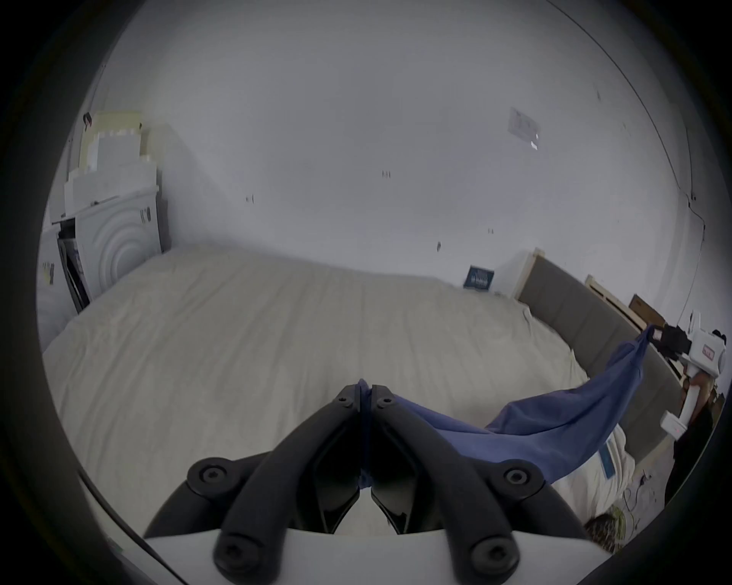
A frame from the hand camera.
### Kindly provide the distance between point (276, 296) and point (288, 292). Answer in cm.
roughly 5.1 cm

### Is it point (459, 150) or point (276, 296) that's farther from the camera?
That's point (459, 150).

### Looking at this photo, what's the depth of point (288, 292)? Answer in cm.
72.9 cm from the camera.

